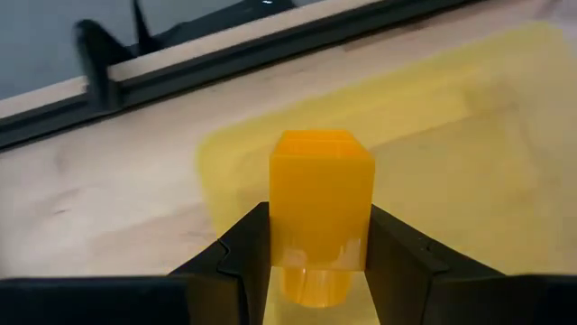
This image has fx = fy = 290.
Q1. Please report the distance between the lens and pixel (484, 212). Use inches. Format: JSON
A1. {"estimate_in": 9.4}

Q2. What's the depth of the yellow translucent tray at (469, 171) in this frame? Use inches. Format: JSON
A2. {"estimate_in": 9.6}

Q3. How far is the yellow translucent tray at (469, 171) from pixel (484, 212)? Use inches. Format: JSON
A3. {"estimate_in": 1.4}

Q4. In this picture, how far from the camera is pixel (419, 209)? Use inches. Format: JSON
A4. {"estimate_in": 9.5}

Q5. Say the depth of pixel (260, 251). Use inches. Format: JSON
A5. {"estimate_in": 3.0}

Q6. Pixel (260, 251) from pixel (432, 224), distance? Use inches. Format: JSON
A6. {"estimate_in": 8.2}

